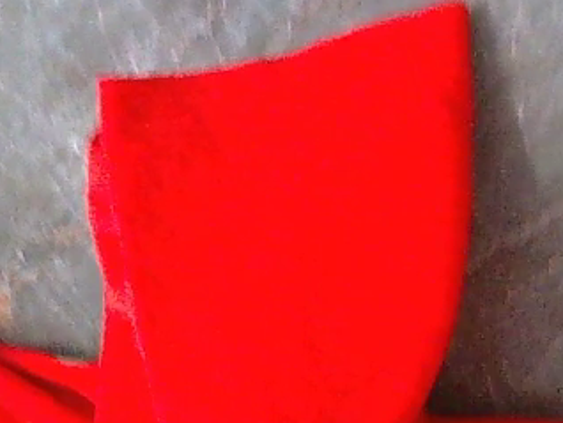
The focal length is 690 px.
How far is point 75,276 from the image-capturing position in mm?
208

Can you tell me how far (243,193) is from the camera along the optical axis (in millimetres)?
137

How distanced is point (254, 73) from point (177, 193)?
30mm

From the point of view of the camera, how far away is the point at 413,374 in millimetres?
119

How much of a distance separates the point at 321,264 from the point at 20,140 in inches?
4.66

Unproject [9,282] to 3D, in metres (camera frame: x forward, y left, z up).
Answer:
(0.227, 0.087, -0.023)

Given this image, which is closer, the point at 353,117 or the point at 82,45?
the point at 353,117

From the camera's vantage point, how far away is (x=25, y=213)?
214 millimetres

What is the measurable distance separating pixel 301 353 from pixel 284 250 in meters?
0.020

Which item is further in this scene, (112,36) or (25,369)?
(25,369)

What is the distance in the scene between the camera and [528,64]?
125 mm

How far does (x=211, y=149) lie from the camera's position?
0.141m

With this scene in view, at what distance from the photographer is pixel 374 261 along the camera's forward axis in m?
0.127

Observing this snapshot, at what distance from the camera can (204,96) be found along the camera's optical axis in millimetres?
145

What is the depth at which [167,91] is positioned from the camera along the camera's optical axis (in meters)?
0.147

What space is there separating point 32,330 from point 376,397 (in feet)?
0.475

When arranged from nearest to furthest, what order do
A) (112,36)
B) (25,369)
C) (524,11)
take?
(524,11) → (112,36) → (25,369)

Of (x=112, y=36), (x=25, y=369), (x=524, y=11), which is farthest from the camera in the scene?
(x=25, y=369)

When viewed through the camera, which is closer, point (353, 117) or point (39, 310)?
point (353, 117)

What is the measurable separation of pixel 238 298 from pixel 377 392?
0.103 ft

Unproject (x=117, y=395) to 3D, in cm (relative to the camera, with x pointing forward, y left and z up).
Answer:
(18.0, 4.2, -4.8)

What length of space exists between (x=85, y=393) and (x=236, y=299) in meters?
0.100

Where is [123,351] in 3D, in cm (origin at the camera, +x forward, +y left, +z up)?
(18.0, 4.1, -3.6)
